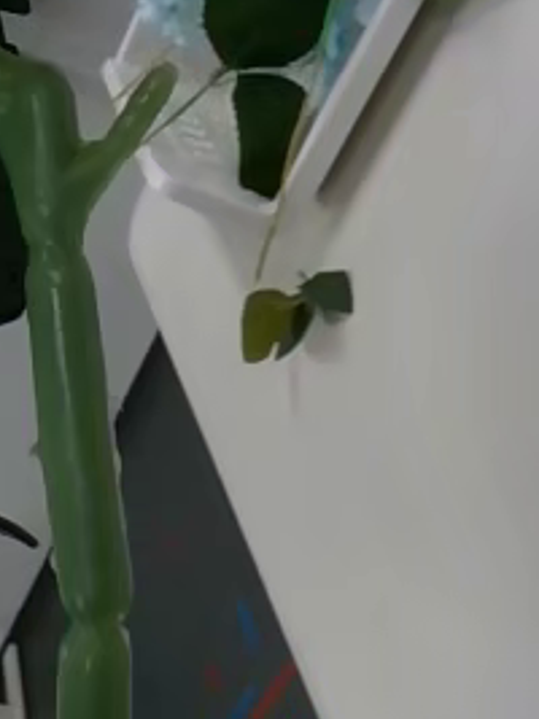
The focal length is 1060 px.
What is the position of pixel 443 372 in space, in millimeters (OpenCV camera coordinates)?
(95, 8, 607)

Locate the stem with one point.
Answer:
[82,634]

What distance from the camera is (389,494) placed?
61.7cm

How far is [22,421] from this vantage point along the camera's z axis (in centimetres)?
299.0

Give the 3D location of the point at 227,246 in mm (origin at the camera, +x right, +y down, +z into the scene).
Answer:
(-37, -94, 902)

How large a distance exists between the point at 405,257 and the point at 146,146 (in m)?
0.22

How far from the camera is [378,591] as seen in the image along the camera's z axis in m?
0.60

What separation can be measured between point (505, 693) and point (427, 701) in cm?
5.5

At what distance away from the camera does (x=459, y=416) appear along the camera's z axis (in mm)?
585

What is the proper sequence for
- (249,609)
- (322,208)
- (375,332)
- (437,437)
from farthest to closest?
(249,609), (322,208), (375,332), (437,437)

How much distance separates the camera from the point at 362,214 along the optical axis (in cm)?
72.9

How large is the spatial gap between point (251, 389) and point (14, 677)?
2825mm

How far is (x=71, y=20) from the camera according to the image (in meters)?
2.40

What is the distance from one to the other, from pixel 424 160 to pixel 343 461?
7.64 inches

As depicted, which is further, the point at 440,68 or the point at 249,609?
the point at 249,609

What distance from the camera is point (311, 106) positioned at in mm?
790

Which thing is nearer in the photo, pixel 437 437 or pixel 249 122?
pixel 437 437

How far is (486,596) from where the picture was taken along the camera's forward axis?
0.53 m
